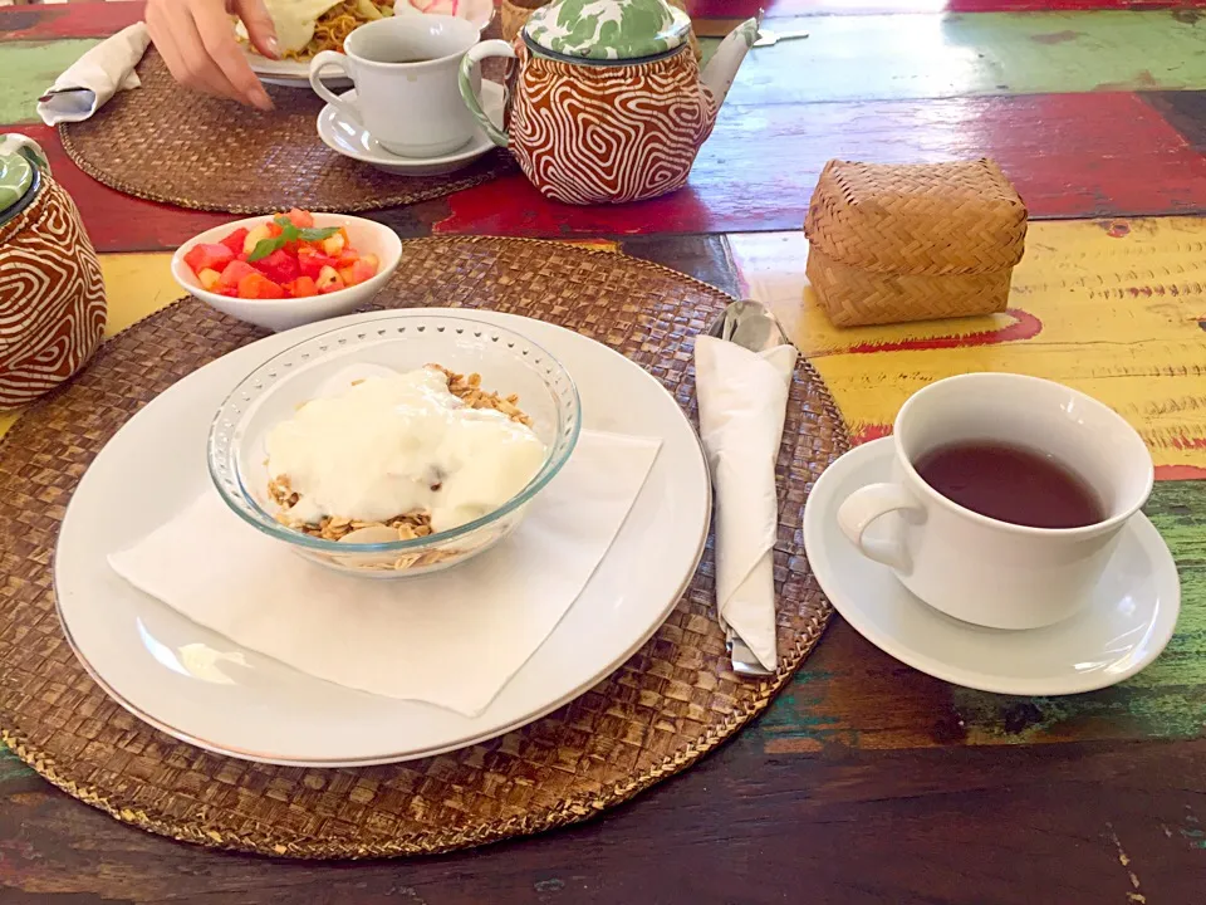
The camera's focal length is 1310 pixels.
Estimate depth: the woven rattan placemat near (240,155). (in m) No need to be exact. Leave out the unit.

0.83

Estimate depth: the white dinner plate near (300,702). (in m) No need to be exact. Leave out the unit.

0.47

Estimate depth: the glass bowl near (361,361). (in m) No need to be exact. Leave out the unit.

0.61

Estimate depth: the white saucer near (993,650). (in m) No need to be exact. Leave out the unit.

0.49

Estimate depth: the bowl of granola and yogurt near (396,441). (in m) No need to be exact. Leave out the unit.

0.52

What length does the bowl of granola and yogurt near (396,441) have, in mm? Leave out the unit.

153

